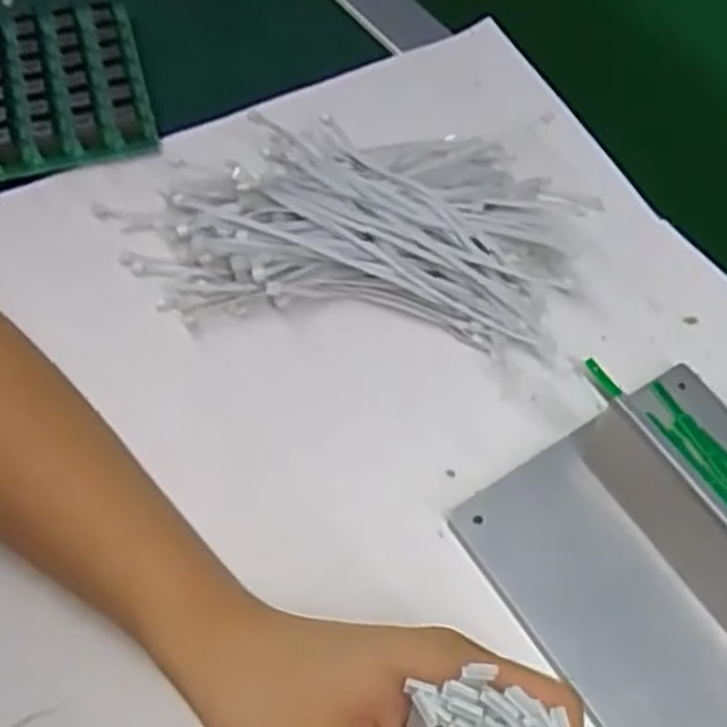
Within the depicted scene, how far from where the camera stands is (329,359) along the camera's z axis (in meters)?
0.40

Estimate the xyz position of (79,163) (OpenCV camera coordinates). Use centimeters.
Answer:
(-14.7, -10.4, 46.0)

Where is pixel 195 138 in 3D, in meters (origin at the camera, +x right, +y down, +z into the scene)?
(-0.089, -0.120, 0.470)

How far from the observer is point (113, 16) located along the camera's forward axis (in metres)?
0.50

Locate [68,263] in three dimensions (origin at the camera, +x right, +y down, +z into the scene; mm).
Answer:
(-145, -49, 434)

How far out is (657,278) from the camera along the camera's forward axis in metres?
0.42

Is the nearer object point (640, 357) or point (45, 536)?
point (45, 536)

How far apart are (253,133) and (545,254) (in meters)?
0.16

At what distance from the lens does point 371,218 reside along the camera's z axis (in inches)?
16.12

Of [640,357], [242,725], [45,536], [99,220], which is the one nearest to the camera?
[242,725]

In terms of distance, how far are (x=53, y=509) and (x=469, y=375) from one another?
189mm

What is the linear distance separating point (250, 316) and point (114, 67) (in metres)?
0.17

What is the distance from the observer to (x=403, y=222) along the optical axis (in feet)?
1.34

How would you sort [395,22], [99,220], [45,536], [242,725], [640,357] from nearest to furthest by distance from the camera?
1. [242,725]
2. [45,536]
3. [640,357]
4. [99,220]
5. [395,22]

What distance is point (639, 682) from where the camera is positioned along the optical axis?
31.4 centimetres

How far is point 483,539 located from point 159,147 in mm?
278

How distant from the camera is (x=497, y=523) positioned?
1.131 feet

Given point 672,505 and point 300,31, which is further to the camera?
point 300,31

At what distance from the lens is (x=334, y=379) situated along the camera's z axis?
402 mm

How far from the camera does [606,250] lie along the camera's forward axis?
0.43 m

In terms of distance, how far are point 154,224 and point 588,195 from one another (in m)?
0.22

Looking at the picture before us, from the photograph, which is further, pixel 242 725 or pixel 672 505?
pixel 672 505

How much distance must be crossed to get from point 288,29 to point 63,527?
0.35 m
